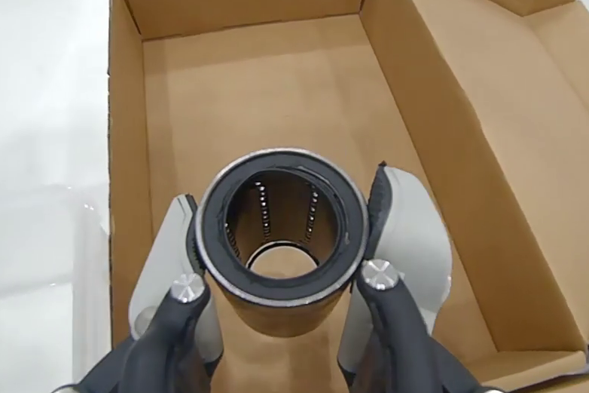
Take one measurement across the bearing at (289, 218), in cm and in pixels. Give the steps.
True size ≈ 5.1 cm
Endpoints: (232, 304), (328, 161)
Size in the image = √((328 - 232)² + (304 - 161)²) = 172 px
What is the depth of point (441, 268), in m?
0.10
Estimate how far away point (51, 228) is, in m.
0.17
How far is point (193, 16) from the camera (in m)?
0.31
